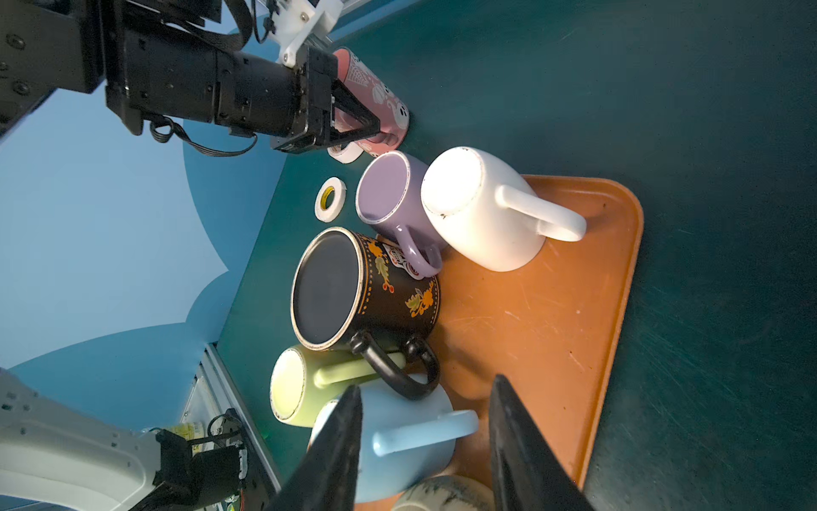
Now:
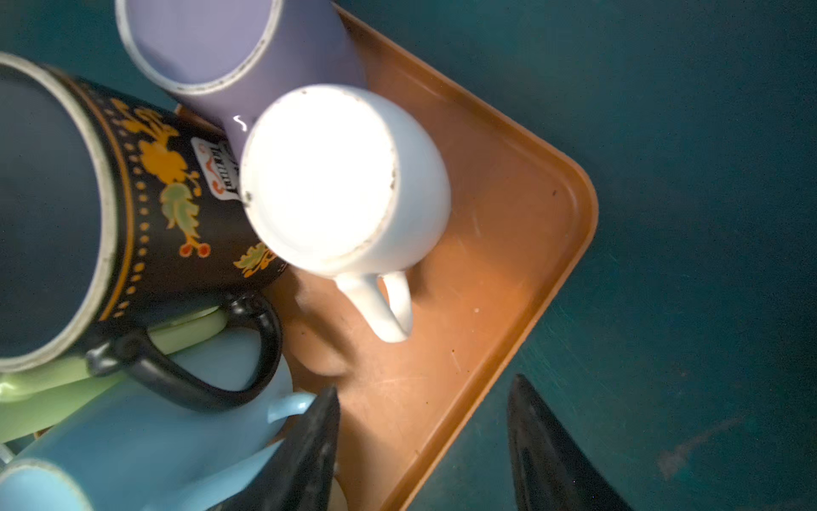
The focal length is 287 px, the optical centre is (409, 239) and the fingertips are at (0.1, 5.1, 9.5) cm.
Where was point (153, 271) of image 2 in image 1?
[374, 294]
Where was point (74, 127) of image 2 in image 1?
[351, 242]
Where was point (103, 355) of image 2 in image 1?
[355, 339]
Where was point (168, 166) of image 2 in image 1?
[376, 250]
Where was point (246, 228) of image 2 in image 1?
[408, 282]
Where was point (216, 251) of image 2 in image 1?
[396, 291]
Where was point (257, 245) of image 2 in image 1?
[415, 295]
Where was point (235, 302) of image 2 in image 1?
[409, 341]
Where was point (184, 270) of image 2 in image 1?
[385, 300]
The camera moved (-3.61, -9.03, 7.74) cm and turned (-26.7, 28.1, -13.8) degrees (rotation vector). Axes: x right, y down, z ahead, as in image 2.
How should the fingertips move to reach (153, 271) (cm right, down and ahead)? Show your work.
Match in image 1: (374, 294)
Lens distortion: small
Without the rotation = (374, 294) rotated by (26.7, -28.1, 13.8) degrees = (204, 119)
Parallax in y = 119 − 271 = -152 px
Pixels from centre = 119 − 239 = -120 px
Depth = (focal length × move down − pixels from centre × move ahead) / parallax = (287 × (-9.03) − (-120) × 7.74) / (-152) = (-2591.61 − (-928.8)) / (-152) = -1662.81 / (-152) = 10.9 cm
Right of the camera = (x − centre x) × depth / focal length = (153 − 409) × 10.9 / 287 = -9.7 cm
Down from the camera = (y − centre y) × depth / focal length = (271 − 239) × 10.9 / 287 = 1.2 cm
Offset = (right, down, depth) − fingertips = (-9.7, 1.2, 10.9) − (0.1, 5.1, 9.5) = (-9.8, -3.9, 1.4) cm
If I closed now, would that point be between the fingertips? no
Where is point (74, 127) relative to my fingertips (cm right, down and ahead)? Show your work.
Match in image 1: (351, 242)
Lens distortion: small
Without the rotation = (351, 242) rotated by (26.7, -28.1, 13.8) degrees = (169, 30)
Parallax in y = 30 − 127 = -97 px
Pixels from centre = 30 − 239 = -209 px
Depth = (focal length × move down − pixels from centre × move ahead) / parallax = (287 × (-9.03) − (-209) × 7.74) / (-97) = (-2591.61 − (-1617.66)) / (-97) = -973.95 / (-97) = 10.0 cm
Right of the camera ≈ -11.8 cm
Down from the camera ≈ -3.6 cm
Offset = (right, down, depth) − fingertips = (-11.8, -3.6, 10.0) − (0.1, 5.1, 9.5) = (-11.9, -8.7, 0.5) cm
If I closed now, would that point be between the fingertips? no
